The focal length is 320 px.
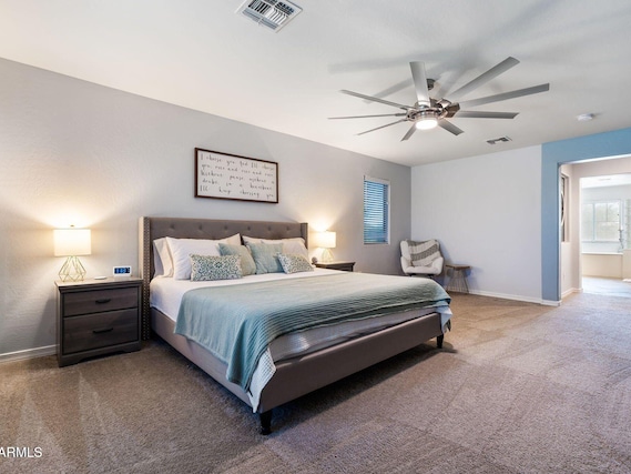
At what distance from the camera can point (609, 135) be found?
4588 mm

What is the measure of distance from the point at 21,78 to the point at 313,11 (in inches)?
105

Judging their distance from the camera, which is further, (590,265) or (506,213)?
(590,265)

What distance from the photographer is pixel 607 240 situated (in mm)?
8524

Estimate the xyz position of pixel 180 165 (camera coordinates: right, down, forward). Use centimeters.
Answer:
(-157, -82, 377)

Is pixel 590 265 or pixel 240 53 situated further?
pixel 590 265

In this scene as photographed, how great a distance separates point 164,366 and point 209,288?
0.77 metres

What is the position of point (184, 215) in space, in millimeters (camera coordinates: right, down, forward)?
(-1543, -249, 3830)

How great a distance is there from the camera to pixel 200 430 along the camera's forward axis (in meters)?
1.85

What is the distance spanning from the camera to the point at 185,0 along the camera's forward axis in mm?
2076

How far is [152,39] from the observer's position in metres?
2.47

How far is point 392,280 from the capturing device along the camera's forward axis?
315cm

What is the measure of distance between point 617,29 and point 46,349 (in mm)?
5310

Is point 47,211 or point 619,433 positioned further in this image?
point 47,211

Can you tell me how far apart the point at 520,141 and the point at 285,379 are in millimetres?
5226

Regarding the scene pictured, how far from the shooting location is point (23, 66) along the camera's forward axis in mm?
2864

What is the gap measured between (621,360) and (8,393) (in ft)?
16.0

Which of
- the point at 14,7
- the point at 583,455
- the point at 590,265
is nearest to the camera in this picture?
the point at 583,455

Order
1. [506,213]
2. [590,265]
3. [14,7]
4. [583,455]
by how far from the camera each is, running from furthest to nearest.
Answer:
[590,265] > [506,213] > [14,7] > [583,455]

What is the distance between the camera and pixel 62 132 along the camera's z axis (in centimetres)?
305

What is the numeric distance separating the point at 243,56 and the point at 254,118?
4.74ft

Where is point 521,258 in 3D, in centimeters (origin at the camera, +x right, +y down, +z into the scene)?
(351, 36, 551)

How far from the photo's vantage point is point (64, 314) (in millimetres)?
2704
